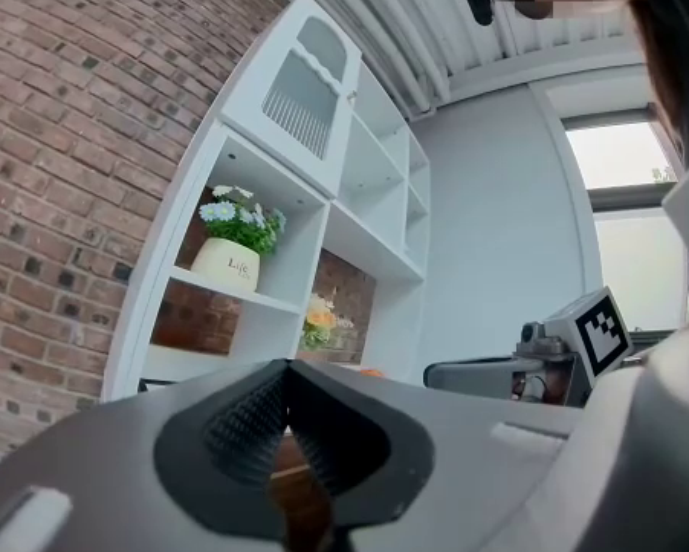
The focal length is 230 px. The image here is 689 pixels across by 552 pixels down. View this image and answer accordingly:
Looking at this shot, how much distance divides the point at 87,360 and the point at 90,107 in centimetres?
63.1

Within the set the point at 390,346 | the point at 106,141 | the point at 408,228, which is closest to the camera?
the point at 106,141

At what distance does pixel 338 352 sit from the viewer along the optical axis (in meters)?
1.094

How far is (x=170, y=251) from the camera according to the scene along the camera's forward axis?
0.244 m

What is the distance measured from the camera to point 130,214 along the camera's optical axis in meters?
0.385

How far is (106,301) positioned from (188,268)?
0.223 meters

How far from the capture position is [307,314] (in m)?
0.522

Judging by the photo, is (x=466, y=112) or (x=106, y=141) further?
(x=466, y=112)

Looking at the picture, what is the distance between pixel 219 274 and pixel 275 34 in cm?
54.7

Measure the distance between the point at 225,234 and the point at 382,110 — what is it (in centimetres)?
90.5

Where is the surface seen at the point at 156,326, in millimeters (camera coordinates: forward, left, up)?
(455, 460, -143)

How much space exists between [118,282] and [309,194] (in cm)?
49.6

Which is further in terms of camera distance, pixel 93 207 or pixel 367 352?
pixel 367 352

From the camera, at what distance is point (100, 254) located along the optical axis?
335mm

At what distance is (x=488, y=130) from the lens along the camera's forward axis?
4.531 feet

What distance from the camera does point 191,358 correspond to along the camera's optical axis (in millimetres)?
464

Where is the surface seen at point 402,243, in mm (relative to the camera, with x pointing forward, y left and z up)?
(841, -211, 113)

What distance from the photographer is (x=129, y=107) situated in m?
0.326

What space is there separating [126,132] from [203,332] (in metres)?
0.590

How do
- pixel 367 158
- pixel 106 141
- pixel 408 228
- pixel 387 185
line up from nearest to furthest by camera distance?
pixel 106 141 < pixel 367 158 < pixel 387 185 < pixel 408 228

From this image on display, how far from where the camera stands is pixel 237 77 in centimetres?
32.1

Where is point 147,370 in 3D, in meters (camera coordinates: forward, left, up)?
(0.368, 0.405, -0.222)
